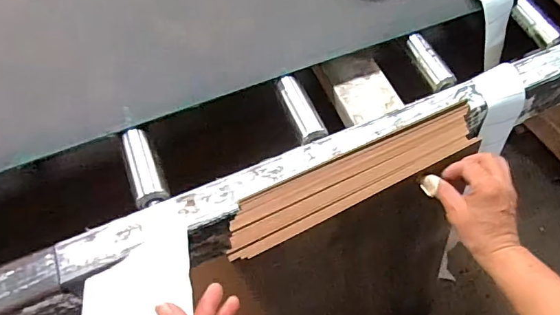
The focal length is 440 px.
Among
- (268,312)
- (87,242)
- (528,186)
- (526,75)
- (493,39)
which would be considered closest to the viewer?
(87,242)

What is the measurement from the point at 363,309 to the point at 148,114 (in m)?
0.914

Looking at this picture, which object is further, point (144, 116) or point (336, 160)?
point (144, 116)

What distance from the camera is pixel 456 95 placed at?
556 mm

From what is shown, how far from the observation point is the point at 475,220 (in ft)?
1.369

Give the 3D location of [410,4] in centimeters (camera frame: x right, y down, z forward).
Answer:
(19.9, -23.3, 64.1)

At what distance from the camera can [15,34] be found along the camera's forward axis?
2.327ft

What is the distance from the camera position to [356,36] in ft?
2.111

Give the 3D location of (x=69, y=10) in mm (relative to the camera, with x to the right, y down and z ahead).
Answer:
(-313, -225, 730)

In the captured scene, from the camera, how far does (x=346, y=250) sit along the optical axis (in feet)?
4.174

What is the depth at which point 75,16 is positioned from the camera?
0.725 meters

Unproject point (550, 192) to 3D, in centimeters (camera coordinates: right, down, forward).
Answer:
(90.0, 11.9, 134.7)

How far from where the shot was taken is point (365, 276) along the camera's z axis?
49.63 inches

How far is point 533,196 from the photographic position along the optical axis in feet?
4.527

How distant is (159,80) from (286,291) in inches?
32.27

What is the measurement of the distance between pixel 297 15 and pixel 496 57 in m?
0.341

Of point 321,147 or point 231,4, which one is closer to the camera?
point 321,147

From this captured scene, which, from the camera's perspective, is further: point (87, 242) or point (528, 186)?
point (528, 186)

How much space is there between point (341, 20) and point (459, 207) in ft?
1.192

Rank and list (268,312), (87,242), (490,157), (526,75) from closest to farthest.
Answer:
(490,157) → (87,242) → (526,75) → (268,312)

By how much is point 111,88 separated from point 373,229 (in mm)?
868

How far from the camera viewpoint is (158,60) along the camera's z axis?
64.3 centimetres

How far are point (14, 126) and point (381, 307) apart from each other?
39.33 inches
